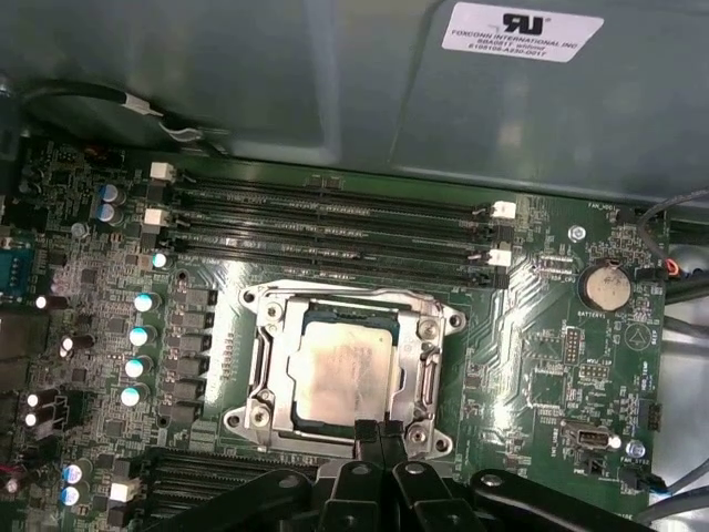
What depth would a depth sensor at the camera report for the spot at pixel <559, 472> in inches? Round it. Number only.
8

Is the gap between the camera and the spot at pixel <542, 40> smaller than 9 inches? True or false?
True.

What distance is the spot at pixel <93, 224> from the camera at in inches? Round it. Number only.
8

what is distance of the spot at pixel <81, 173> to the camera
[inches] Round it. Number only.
8

